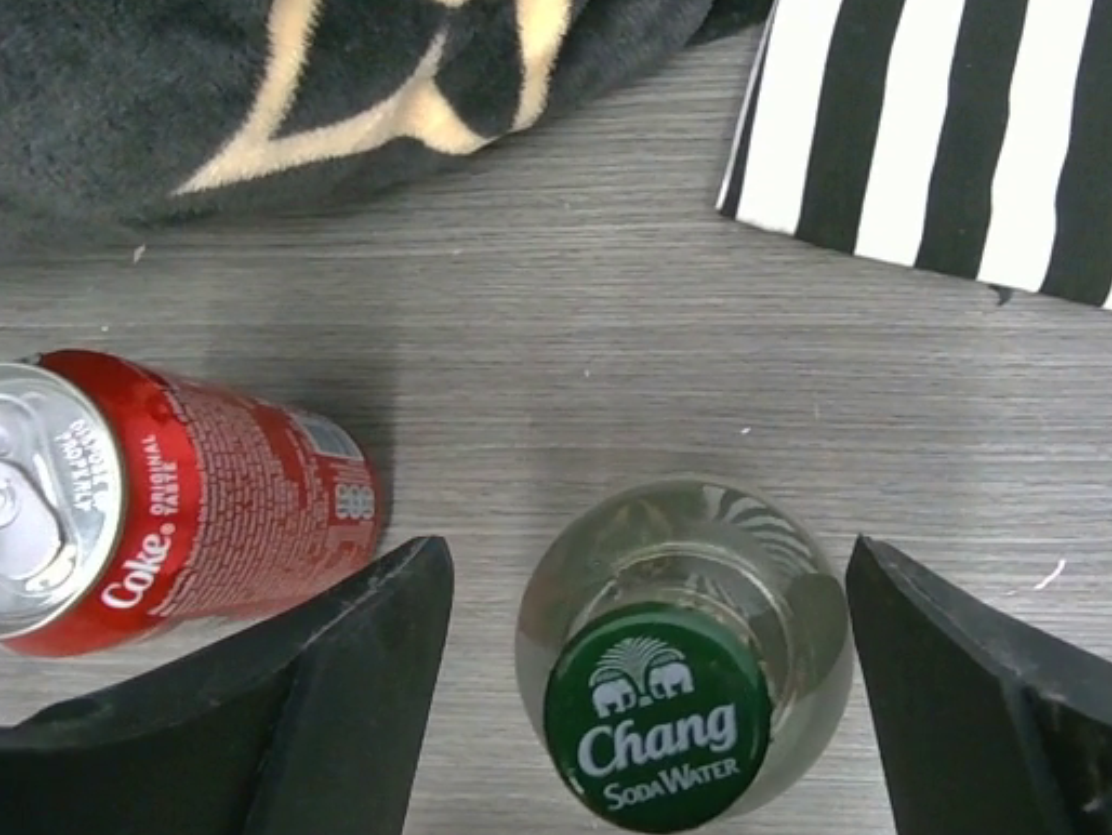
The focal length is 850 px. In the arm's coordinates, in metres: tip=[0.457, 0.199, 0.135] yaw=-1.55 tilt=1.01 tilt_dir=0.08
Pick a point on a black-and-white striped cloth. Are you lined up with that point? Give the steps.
Black-and-white striped cloth: at (1106, 117)
Spot straight below the gripper: (646, 559)
Error right in the picture ≈ 0.130 m
Error up in the picture ≈ 0.133 m
Picture right, in the arm's axes = (cos(yaw), sin(yaw)) = (cos(-1.55), sin(-1.55)) = (0.021, -1.000)
Picture up, in the arm's axes = (-sin(yaw), cos(yaw)) = (1.000, 0.021)
Move = error right · picture right + error up · picture up = 0.130 · (0.021, -1.000) + 0.133 · (1.000, 0.021) = (0.136, -0.127) m
Goal = tip + move = (0.457, 0.199) + (0.136, -0.127) = (0.593, 0.072) m
Length of the move = √(0.136² + (-0.127)²) = 0.186 m
Lined up (within 0.02 m)? 0.186 ≥ 0.02, so no
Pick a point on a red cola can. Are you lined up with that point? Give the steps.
Red cola can: at (148, 500)
Spot straight below the gripper: (646, 559)
Error right in the picture ≈ -0.099 m
Error up in the picture ≈ 0.011 m
Picture right, in the arm's axes = (cos(yaw), sin(yaw)) = (cos(-1.55), sin(-1.55)) = (0.021, -1.000)
Picture up, in the arm's axes = (-sin(yaw), cos(yaw)) = (1.000, 0.021)
Move = error right · picture right + error up · picture up = -0.099 · (0.021, -1.000) + 0.011 · (1.000, 0.021) = (0.009, 0.099) m
Goal = tip + move = (0.457, 0.199) + (0.009, 0.099) = (0.466, 0.298) m
Length of the move = √(0.009² + 0.099²) = 0.099 m
Lined up (within 0.02 m)? 0.099 ≥ 0.02, so no
